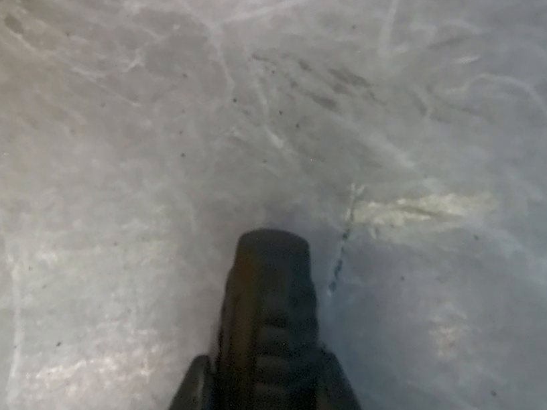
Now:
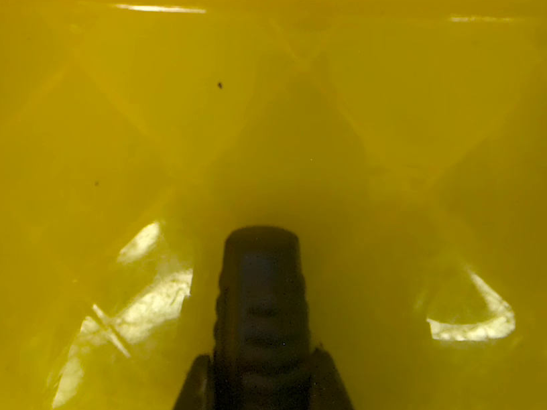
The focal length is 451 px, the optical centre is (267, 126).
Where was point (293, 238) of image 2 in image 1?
moved
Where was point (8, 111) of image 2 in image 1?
out of view
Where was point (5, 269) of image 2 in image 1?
out of view
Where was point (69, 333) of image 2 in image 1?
out of view
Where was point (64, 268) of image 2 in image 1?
out of view
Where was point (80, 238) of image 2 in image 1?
out of view
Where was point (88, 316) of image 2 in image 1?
out of view
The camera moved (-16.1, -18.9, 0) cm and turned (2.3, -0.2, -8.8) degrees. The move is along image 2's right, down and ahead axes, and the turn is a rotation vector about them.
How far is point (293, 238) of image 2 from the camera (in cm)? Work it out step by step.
In image 1: it moved, so can't triangulate
Estimated depth ≈ 8.6 cm
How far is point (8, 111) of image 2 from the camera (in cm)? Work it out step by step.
In image 1: out of view, so can't triangulate
Estimated depth ≈ 9.7 cm
